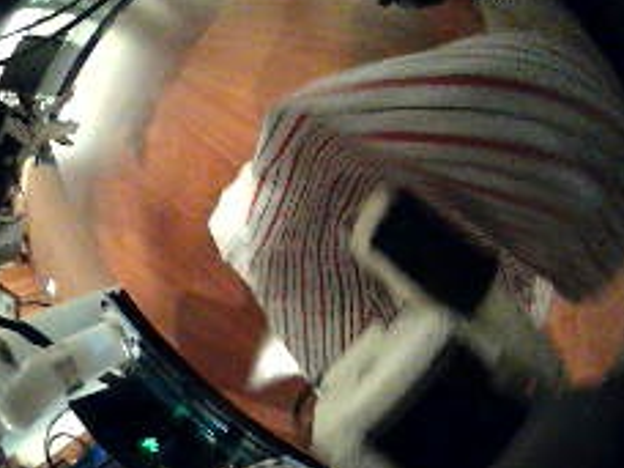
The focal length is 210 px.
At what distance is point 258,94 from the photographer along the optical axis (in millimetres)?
157

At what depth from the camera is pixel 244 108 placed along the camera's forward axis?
159 millimetres

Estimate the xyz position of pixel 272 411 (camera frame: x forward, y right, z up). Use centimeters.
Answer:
(17.1, -3.9, -19.3)

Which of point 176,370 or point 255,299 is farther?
point 176,370

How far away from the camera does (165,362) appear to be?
259 millimetres

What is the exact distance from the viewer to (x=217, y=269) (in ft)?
0.562

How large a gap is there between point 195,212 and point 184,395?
0.346m

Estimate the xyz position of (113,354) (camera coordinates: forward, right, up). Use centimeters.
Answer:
(23.3, -36.9, -21.4)

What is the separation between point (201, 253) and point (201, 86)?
0.168m

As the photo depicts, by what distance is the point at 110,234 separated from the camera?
7.78 inches

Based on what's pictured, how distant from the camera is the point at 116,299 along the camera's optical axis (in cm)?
27.8

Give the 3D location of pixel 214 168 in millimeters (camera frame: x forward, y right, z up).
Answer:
(166, -83, 60)

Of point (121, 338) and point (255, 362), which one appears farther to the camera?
point (121, 338)

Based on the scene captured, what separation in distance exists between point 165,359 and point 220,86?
409 millimetres

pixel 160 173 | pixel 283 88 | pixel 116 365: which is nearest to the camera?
pixel 283 88

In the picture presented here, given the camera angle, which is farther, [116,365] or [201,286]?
[116,365]

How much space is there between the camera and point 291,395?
0.166m

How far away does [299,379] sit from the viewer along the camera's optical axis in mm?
164

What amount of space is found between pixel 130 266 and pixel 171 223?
9.8 cm

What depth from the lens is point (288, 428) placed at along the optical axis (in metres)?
0.169

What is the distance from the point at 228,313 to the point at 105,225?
225mm

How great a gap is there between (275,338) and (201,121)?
21.2cm

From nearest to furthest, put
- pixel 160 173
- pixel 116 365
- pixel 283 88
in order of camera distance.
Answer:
pixel 283 88 → pixel 160 173 → pixel 116 365
